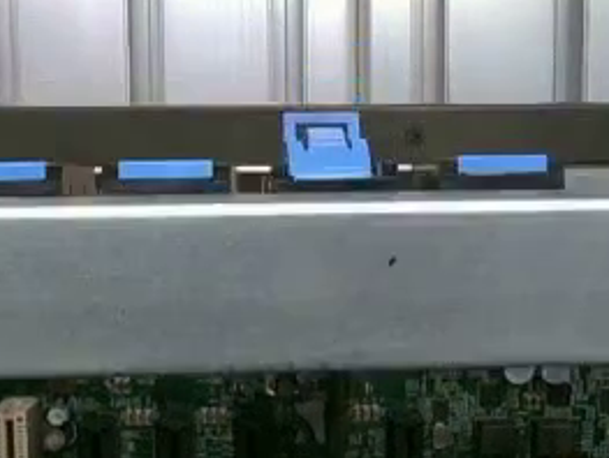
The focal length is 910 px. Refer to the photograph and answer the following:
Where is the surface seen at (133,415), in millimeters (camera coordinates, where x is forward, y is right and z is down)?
(241, -45, 49)

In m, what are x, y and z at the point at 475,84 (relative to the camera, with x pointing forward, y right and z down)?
(0.257, 0.048, -0.041)

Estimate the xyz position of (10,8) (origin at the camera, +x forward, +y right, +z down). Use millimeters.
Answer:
(251, -81, -61)

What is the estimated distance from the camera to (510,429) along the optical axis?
0.794 feet

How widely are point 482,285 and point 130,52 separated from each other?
18.6cm

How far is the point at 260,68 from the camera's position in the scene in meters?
0.26

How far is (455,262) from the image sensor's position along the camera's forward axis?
89mm

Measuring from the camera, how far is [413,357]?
0.09 meters

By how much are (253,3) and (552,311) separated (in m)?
0.18

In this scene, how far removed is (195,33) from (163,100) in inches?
0.81

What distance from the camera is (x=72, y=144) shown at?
0.792 feet

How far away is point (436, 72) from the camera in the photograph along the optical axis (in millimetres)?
257

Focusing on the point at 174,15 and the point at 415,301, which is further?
the point at 174,15

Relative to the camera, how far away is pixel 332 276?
8.9cm

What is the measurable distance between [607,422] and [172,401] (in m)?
0.12

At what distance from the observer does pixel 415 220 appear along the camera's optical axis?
0.09 meters

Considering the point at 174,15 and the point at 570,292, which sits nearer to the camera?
the point at 570,292

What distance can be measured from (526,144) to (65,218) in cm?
17.7

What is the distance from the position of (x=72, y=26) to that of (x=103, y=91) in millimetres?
20

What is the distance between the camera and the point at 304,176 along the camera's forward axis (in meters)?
0.11

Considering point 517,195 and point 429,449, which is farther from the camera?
point 429,449
